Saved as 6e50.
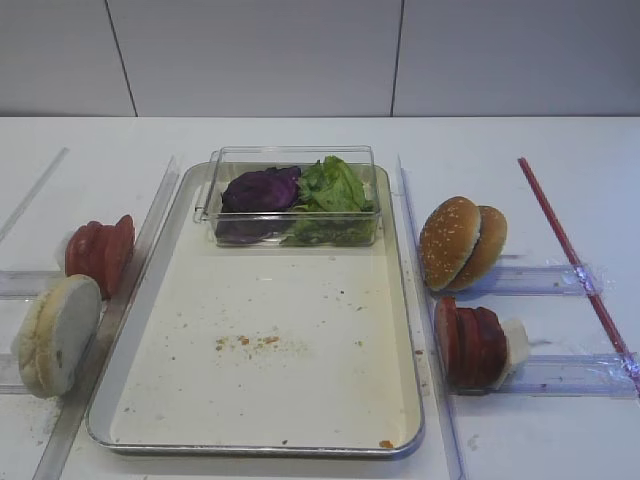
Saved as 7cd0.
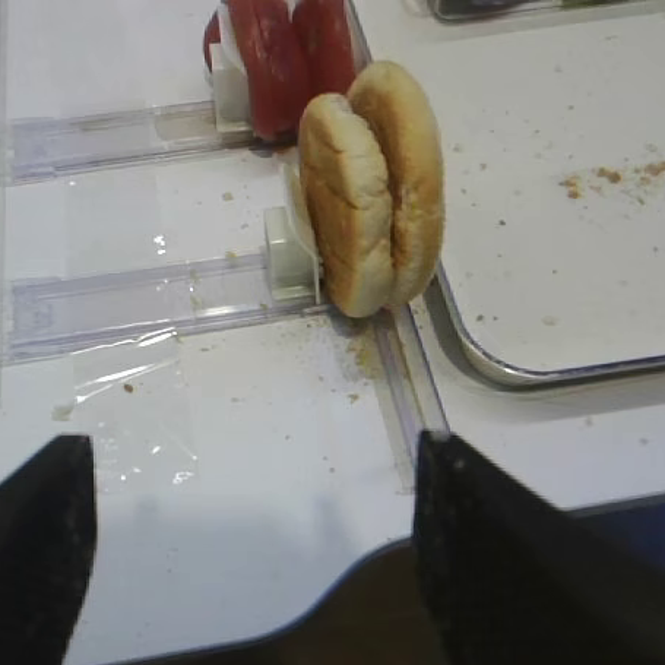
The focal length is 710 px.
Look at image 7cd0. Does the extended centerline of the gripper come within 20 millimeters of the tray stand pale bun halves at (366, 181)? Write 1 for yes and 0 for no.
0
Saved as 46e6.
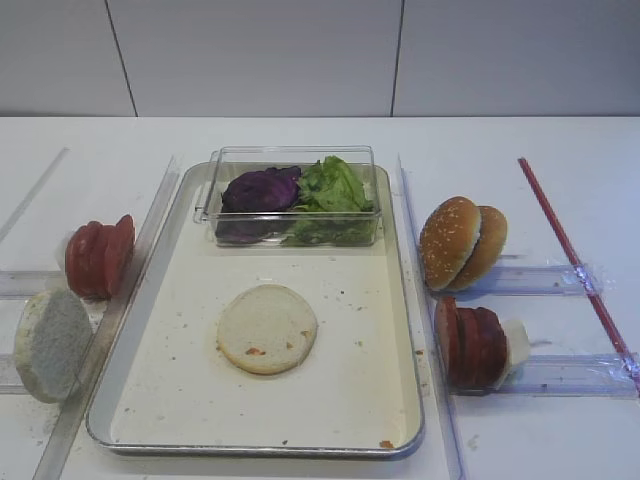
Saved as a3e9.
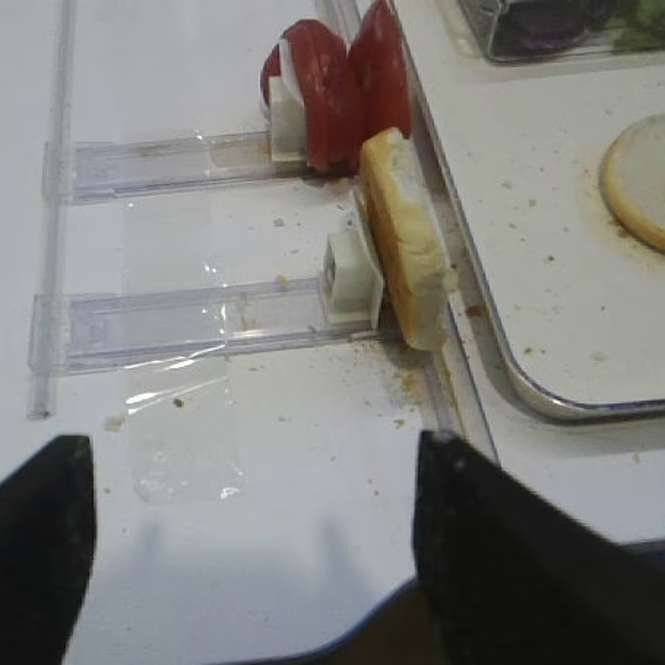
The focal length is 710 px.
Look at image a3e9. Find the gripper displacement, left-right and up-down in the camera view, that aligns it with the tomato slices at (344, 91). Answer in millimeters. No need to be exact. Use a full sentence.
Aligning the claw with the tomato slices at (344, 91) in the gripper's frame takes 46 millimeters right and 46 millimeters up.
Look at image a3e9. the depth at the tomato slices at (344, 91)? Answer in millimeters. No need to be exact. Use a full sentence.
Along the camera's viewing axis, the tomato slices at (344, 91) are 339 millimeters out.
